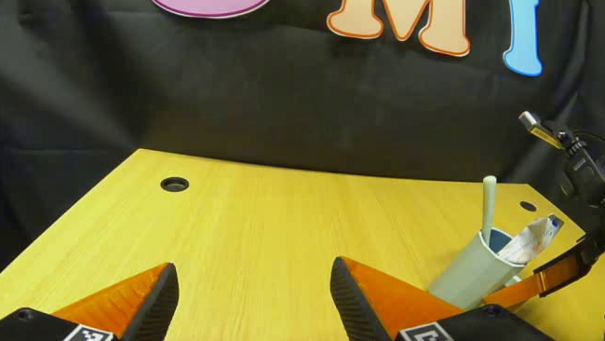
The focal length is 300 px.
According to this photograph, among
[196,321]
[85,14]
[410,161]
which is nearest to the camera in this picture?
[196,321]

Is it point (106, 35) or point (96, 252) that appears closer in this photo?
point (96, 252)

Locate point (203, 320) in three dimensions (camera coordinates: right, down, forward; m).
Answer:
(-0.089, 0.171, 0.249)

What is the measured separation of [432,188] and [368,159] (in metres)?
0.180

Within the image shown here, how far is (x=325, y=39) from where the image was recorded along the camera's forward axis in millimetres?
505

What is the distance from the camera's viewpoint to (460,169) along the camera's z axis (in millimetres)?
711

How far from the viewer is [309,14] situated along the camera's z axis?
0.475 metres

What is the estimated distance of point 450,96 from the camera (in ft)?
1.961

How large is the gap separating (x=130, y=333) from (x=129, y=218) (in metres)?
0.351

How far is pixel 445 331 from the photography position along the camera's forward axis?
7.8 cm

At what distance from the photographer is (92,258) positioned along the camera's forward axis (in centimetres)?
27.9

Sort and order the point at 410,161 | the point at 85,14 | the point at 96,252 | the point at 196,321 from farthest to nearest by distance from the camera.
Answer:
the point at 410,161
the point at 85,14
the point at 96,252
the point at 196,321

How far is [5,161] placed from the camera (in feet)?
1.569

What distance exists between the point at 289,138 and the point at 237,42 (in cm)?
24.3

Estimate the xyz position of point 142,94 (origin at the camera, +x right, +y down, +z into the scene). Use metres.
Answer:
(-0.314, -0.167, 0.509)

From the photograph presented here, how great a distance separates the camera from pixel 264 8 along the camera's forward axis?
0.457 meters

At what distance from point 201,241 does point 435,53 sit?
0.592 metres

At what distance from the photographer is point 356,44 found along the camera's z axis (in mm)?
518

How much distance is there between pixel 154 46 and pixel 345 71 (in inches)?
14.76

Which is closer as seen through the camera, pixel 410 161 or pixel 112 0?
pixel 112 0

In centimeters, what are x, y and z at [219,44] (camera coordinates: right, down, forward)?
(-14.7, -26.0, 48.0)

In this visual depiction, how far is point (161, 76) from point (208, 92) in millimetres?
100

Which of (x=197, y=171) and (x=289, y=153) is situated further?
(x=289, y=153)
